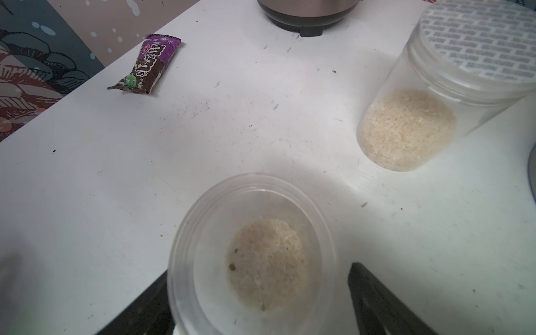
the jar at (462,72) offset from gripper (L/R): Right 11.8 centimetres
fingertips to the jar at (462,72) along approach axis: 6.3 centimetres
